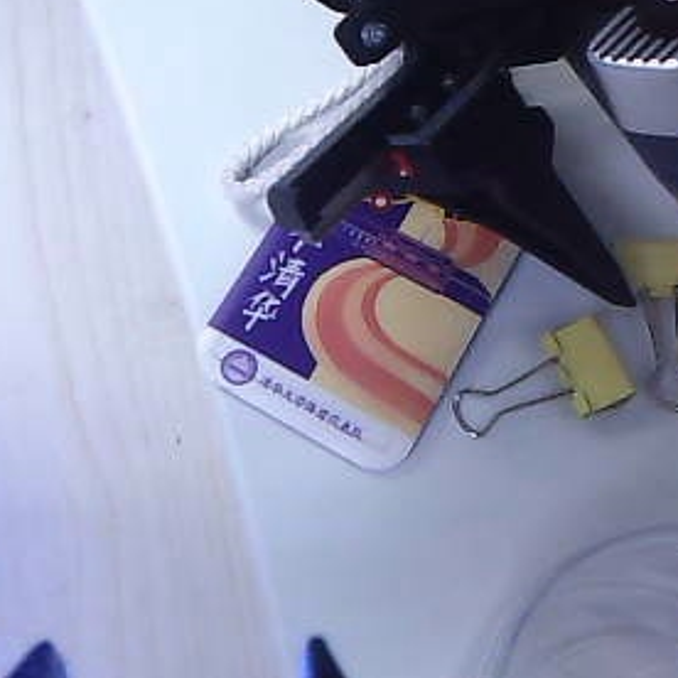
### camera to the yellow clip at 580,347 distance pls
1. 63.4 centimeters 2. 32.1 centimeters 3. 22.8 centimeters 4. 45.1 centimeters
2

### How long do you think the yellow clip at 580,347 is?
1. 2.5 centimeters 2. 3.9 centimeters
1

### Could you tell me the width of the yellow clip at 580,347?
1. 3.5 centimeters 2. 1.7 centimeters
2

